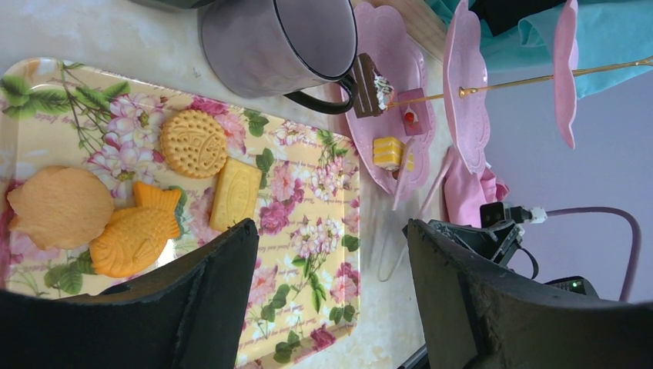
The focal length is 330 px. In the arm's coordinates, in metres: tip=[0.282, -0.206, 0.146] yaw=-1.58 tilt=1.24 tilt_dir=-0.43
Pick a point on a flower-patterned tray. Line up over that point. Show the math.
Flower-patterned tray: pixel (82, 118)
Spot straight below the gripper: (188, 231)
Error right in the picture ≈ -0.070 m
Error up in the picture ≈ 0.061 m
Picture right, in the arm's axes = (cos(yaw), sin(yaw)) = (cos(-1.58), sin(-1.58)) = (-0.009, -1.000)
Picture up, in the arm's axes = (-sin(yaw), cos(yaw)) = (1.000, -0.009)
Move = error right · picture right + error up · picture up = -0.070 · (-0.009, -1.000) + 0.061 · (1.000, -0.009) = (0.062, 0.069) m
Goal = tip + move = (0.282, -0.206) + (0.062, 0.069) = (0.344, -0.137) m
Length of the move = √(0.062² + 0.069²) = 0.093 m
Lined up before moving (within 0.02 m)? 0.093 ≥ 0.02, so no
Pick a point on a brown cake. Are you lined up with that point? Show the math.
Brown cake: pixel (375, 96)
Spot straight below the gripper: (188, 231)
Error right in the picture ≈ 0.186 m
Error up in the picture ≈ 0.155 m
Picture right, in the arm's axes = (cos(yaw), sin(yaw)) = (cos(-1.58), sin(-1.58)) = (-0.009, -1.000)
Picture up, in the arm's axes = (-sin(yaw), cos(yaw)) = (1.000, -0.009)
Move = error right · picture right + error up · picture up = 0.186 · (-0.009, -1.000) + 0.155 · (1.000, -0.009) = (0.153, -0.187) m
Goal = tip + move = (0.282, -0.206) + (0.153, -0.187) = (0.435, -0.393) m
Length of the move = √(0.153² + (-0.187)²) = 0.242 m
Lined up (within 0.02 m)? 0.242 ≥ 0.02, so no
